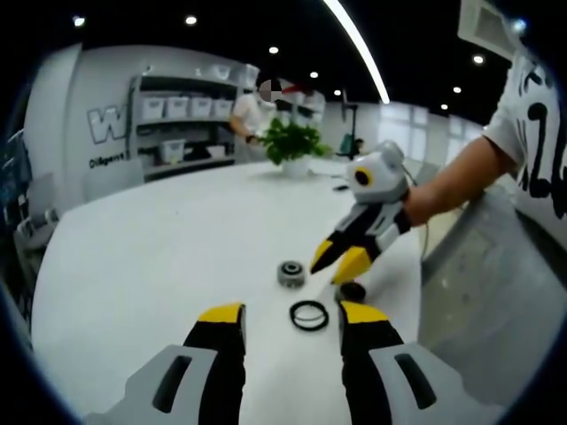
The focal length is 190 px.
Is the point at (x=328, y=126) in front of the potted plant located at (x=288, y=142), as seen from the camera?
no

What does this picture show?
It shows two grippers with yellow fingertips near small round parts on a white table in a room with shelves and ceiling lights.

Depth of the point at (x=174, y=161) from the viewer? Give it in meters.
roughly 2.04 metres

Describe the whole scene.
A gripper with yellow-tipped fingers is held over a white table, with a few small round parts in front of it. A person's arm reaches in from the right with another yellow-tipped gripper. Further back are a green potted plant, a person in a light top, and shelves holding white bins.

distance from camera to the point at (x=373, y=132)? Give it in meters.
roughly 4.43 metres

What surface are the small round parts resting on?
They are resting on a large white table.

